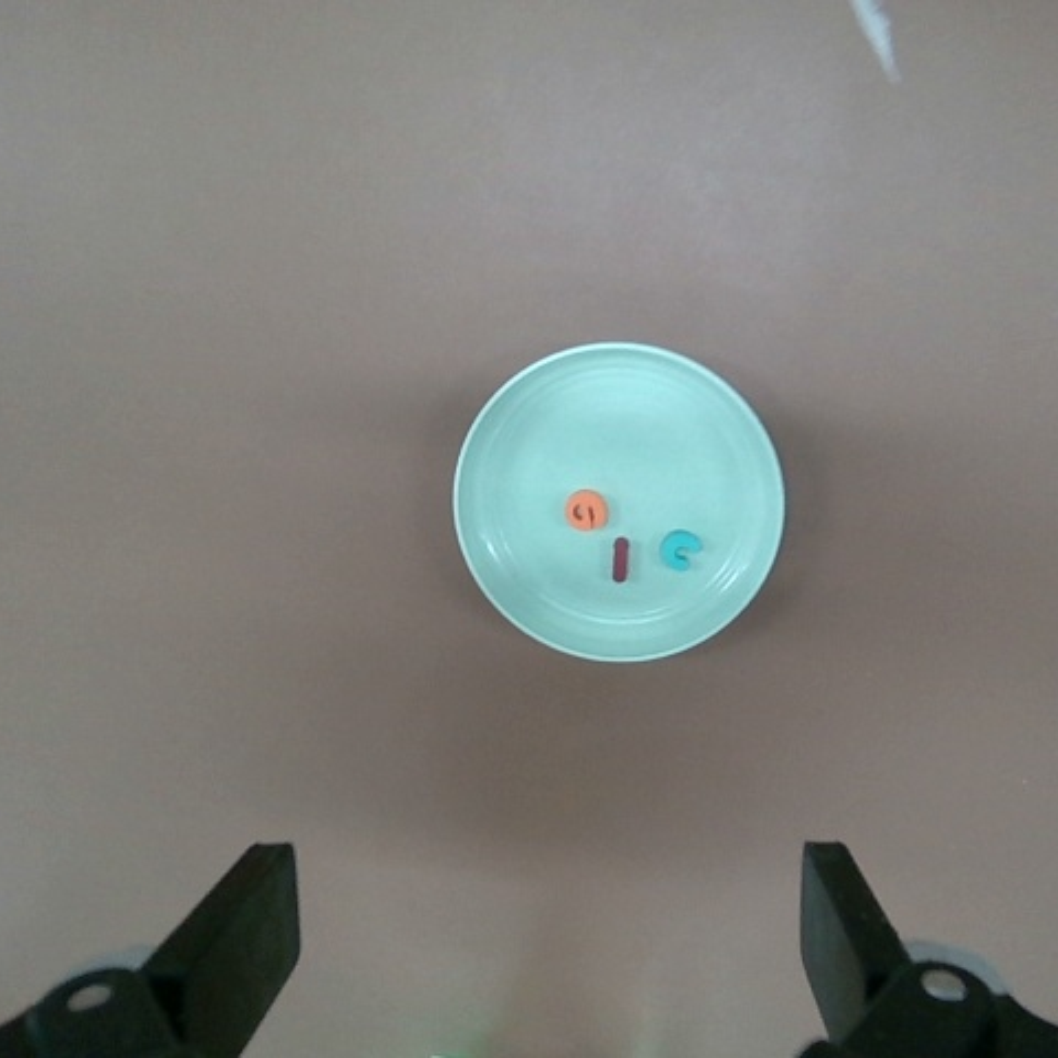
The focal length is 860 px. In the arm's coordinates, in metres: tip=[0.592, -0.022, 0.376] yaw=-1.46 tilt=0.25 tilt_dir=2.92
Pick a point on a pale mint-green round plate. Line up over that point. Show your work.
Pale mint-green round plate: at (631, 424)
Spot straight below the gripper: (639, 440)
Offset right in the image ≈ -0.005 m
Offset up in the image ≈ 0.011 m
Image right, in the arm's axes = (cos(yaw), sin(yaw)) = (cos(-1.46), sin(-1.46)) = (0.111, -0.994)
Image up, in the arm's axes = (-sin(yaw), cos(yaw)) = (0.994, 0.111)
Move = offset right × image right + offset up × image up = -0.005 × (0.111, -0.994) + 0.011 × (0.994, 0.111) = (0.010, 0.006) m
Goal = tip + move = (0.592, -0.022) + (0.010, 0.006) = (0.602, -0.016) m
Length of the move = √(0.010² + 0.006²) = 0.012 m
Lined up already (within 0.02 m)? 0.012 < 0.02, so yes
